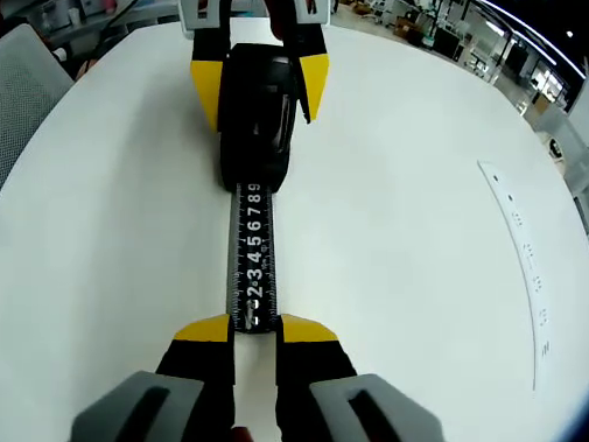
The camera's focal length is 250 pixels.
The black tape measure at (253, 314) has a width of 24 mm.
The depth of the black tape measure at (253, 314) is 115 mm.
